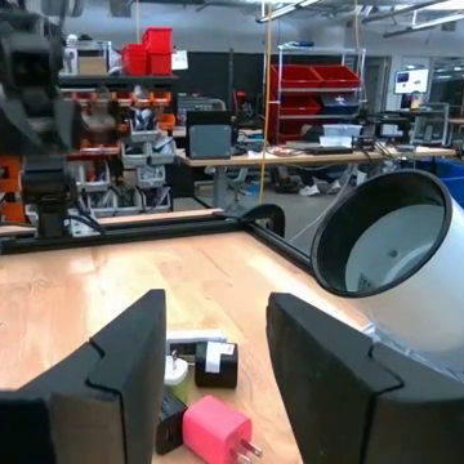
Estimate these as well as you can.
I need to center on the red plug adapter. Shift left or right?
right
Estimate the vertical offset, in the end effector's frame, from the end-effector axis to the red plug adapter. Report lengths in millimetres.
down by 167
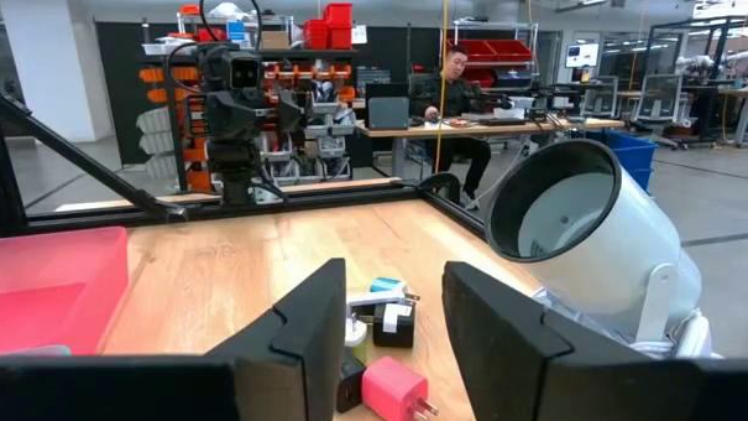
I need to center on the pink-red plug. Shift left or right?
right
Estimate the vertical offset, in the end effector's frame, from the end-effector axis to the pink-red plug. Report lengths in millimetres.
down by 165
